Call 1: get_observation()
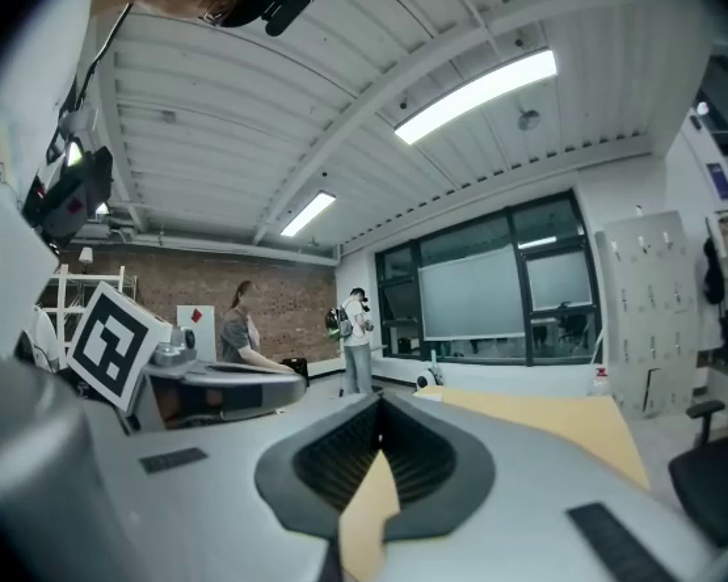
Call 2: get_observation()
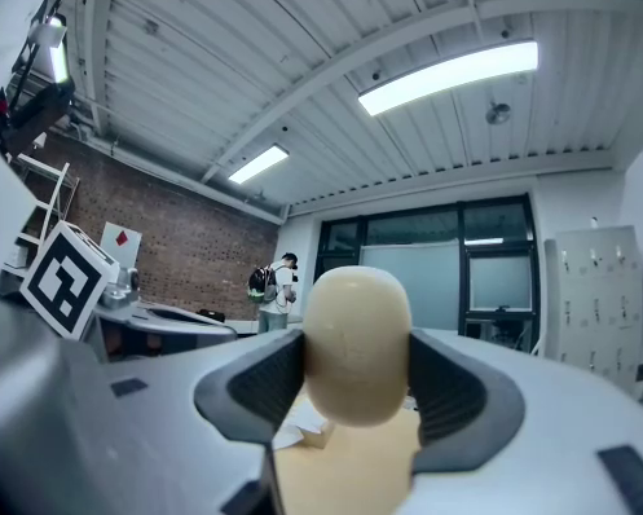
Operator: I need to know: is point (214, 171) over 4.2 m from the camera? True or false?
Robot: False.
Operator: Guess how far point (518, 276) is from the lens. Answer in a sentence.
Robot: That's 1.59 m.
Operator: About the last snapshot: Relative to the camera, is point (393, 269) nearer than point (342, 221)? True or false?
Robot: True.
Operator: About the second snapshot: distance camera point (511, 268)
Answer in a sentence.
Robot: It's 1.65 m away.
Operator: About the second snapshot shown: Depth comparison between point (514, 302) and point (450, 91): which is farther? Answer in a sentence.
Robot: That would be point (514, 302).
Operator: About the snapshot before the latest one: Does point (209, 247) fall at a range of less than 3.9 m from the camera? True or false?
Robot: True.
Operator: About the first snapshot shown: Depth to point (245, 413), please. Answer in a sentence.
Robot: I'd say 0.12 m.
